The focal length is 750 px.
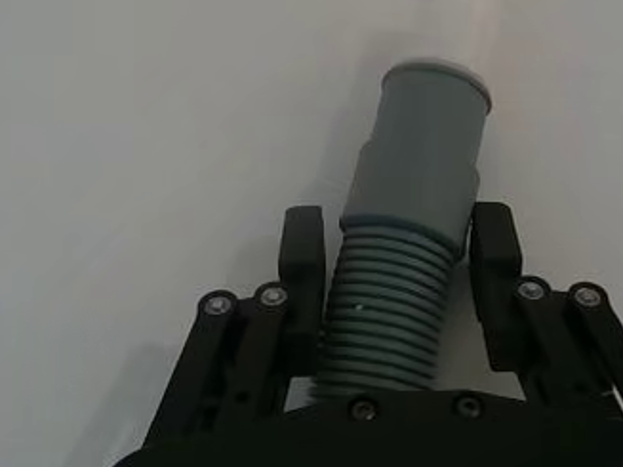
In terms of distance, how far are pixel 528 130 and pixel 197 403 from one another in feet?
0.34

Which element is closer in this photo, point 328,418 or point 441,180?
point 328,418

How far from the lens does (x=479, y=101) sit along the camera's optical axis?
0.540ft

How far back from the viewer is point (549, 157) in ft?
0.59

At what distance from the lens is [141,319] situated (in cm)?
18.3

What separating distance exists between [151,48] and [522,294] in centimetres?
12.5

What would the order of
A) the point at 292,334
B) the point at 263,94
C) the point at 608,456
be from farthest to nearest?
the point at 263,94, the point at 292,334, the point at 608,456

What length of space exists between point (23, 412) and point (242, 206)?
67 millimetres

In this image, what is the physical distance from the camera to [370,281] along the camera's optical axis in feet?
0.51

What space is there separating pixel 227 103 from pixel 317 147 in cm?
2.8

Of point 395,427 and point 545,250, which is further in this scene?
point 545,250

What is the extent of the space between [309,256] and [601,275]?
0.07 meters

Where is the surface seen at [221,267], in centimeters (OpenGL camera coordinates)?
(-2.1, -0.8, -18.6)

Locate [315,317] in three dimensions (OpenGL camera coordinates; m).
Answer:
(0.001, -0.016, -0.150)

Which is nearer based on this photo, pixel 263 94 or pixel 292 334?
pixel 292 334

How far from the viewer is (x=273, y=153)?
0.20 meters

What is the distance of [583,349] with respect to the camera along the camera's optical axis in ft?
0.46

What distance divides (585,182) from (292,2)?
3.92 inches

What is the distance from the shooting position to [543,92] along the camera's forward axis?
7.36 inches

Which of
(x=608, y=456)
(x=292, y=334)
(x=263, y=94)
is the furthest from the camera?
(x=263, y=94)

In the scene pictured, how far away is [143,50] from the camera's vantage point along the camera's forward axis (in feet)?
0.70

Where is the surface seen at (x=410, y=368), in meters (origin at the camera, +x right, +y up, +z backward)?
(0.020, -0.026, -0.151)

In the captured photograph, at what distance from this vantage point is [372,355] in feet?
0.49
